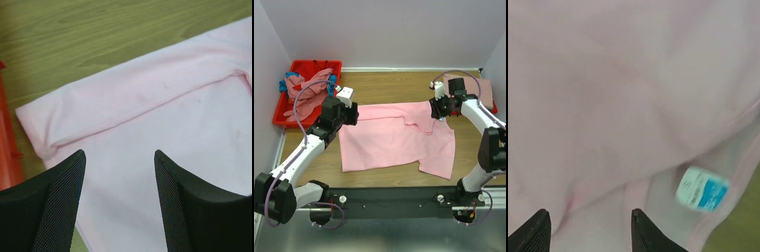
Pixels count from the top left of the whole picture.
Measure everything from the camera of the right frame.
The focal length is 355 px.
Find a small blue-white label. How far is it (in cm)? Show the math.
Position in the image: (702, 189)
Opposite edges: (679, 181), (722, 200)
Size in the image = √((722 − 679)² + (200 − 181)²) = 47 px
Actual size ≈ 3.0 cm
Distance from the camera = focal length × actual size ÷ size in the image = 355 × 3.0 ÷ 47 = 22.7 cm
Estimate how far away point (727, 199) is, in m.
0.227
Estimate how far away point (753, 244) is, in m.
0.234
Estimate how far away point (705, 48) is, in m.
0.199
